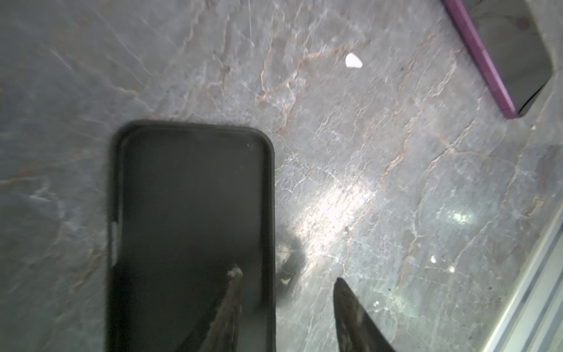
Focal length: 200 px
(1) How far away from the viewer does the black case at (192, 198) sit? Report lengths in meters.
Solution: Relative to the camera, the black case at (192, 198) sits at a depth of 0.103m.
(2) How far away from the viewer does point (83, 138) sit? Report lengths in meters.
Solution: Relative to the camera, point (83, 138) sits at a depth of 0.090m.
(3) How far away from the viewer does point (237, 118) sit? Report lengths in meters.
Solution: Relative to the camera, point (237, 118) sits at a depth of 0.109m.
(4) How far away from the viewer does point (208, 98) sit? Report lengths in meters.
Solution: Relative to the camera, point (208, 98) sits at a depth of 0.105m.
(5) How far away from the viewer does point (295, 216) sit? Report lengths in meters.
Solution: Relative to the camera, point (295, 216) sits at a depth of 0.118m.
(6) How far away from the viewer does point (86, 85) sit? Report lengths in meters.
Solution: Relative to the camera, point (86, 85) sits at a depth of 0.091m.
